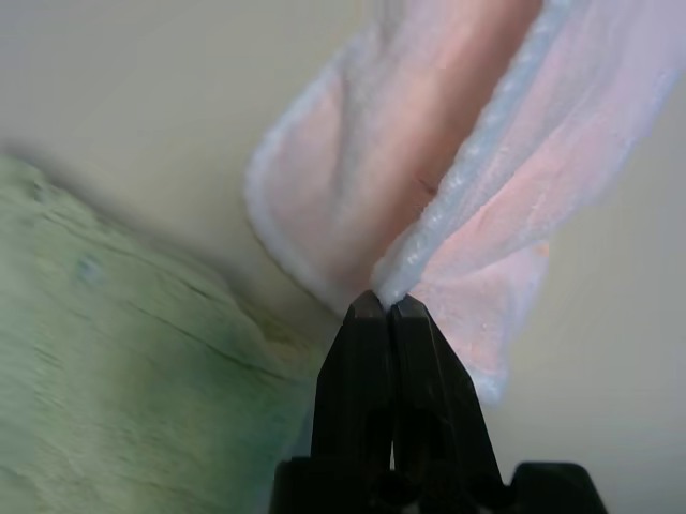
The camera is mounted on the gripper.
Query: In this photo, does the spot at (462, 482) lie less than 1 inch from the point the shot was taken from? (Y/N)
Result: N
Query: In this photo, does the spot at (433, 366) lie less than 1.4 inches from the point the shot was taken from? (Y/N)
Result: N
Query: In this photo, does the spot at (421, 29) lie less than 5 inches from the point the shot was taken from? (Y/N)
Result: N
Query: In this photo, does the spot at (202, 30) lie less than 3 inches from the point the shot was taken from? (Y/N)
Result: N
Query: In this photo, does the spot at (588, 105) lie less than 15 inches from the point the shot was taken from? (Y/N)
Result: Y
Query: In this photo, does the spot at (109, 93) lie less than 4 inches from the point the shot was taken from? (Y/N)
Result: N
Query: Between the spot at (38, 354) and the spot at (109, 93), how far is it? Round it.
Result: roughly 5 inches
